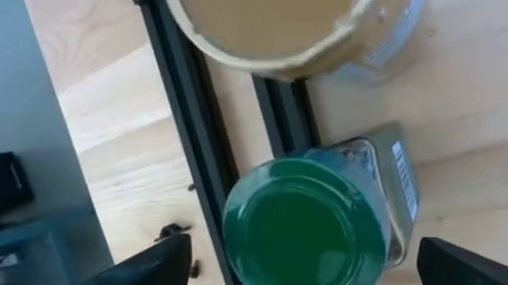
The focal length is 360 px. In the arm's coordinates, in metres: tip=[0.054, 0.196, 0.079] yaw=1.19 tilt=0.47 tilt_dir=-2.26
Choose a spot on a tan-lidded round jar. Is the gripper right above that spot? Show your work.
Tan-lidded round jar: at (283, 28)
Spot straight below the gripper: (297, 255)
Gap right in the picture ≈ 0.000 m
Gap up in the picture ≈ 0.061 m
Picture right, in the arm's axes = (cos(yaw), sin(yaw)) = (cos(1.19), sin(1.19)) = (0.372, 0.928)
Picture up, in the arm's axes = (-sin(yaw), cos(yaw)) = (-0.928, 0.372)
Move = gap right × picture right + gap up × picture up = 0.000 × (0.372, 0.928) + 0.061 × (-0.928, 0.372) = (-0.057, 0.023) m
Goal = tip + move = (0.054, 0.196) + (-0.057, 0.023) = (-0.003, 0.219) m
Distance to move = √((-0.057)² + 0.023²) = 0.061 m
Lined up (within 0.02 m)? 0.061 ≥ 0.02, so no
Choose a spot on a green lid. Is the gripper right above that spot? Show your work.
Green lid: at (308, 235)
Spot straight below the gripper: (297, 255)
Gap right in the picture ≈ 0.006 m
Gap up in the picture ≈ 0.010 m
Picture right, in the arm's axes = (cos(yaw), sin(yaw)) = (cos(1.19), sin(1.19)) = (0.372, 0.928)
Picture up, in the arm's axes = (-sin(yaw), cos(yaw)) = (-0.928, 0.372)
Move = gap right × picture right + gap up × picture up = 0.006 × (0.372, 0.928) + 0.010 × (-0.928, 0.372) = (-0.007, 0.009) m
Goal = tip + move = (0.054, 0.196) + (-0.007, 0.009) = (0.047, 0.205) m
Distance to move = √((-0.007)² + 0.009²) = 0.011 m
Lined up (within 0.02 m)? 0.011 < 0.02, so yes
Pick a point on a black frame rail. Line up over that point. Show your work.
Black frame rail: at (202, 155)
Spot straight below the gripper: (297, 255)
Gap right in the picture ≈ -0.095 m
Gap up in the picture ≈ 0.018 m
Picture right, in the arm's axes = (cos(yaw), sin(yaw)) = (cos(1.19), sin(1.19)) = (0.372, 0.928)
Picture up, in the arm's axes = (-sin(yaw), cos(yaw)) = (-0.928, 0.372)
Move = gap right × picture right + gap up × picture up = -0.095 × (0.372, 0.928) + 0.018 × (-0.928, 0.372) = (-0.052, -0.081) m
Goal = tip + move = (0.054, 0.196) + (-0.052, -0.081) = (0.002, 0.115) m
Distance to move = √((-0.052)² + (-0.081)²) = 0.096 m
Lined up before the move (within 0.02 m)? 0.096 ≥ 0.02, so no
